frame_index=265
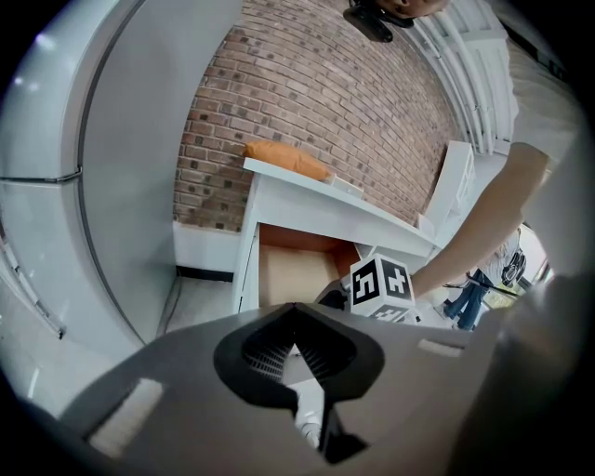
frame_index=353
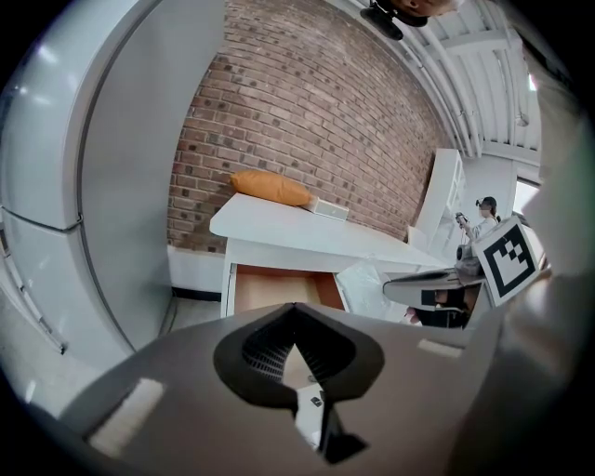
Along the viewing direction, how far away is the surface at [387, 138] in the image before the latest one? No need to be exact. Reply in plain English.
Its depth is about 791mm.

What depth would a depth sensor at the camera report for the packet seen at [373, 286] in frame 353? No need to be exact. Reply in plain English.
Roughly 178mm.

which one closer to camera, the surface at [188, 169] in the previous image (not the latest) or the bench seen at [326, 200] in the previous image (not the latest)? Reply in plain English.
Should be the bench seen at [326, 200] in the previous image (not the latest).

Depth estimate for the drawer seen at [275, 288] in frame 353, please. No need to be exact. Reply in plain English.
Depth: 414mm.

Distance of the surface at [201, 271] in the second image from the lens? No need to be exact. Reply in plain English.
Maybe 745mm.

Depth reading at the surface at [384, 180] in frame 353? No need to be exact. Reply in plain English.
Somewhere near 1024mm.

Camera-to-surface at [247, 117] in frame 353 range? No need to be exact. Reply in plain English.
Around 562mm.

